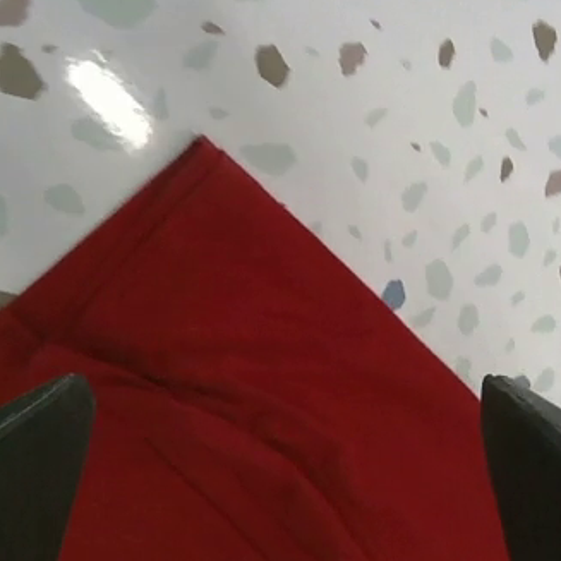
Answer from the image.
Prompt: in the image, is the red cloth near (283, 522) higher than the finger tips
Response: no

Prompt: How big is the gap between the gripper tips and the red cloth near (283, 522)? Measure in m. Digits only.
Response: 0.19

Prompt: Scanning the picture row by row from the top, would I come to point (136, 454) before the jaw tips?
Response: no

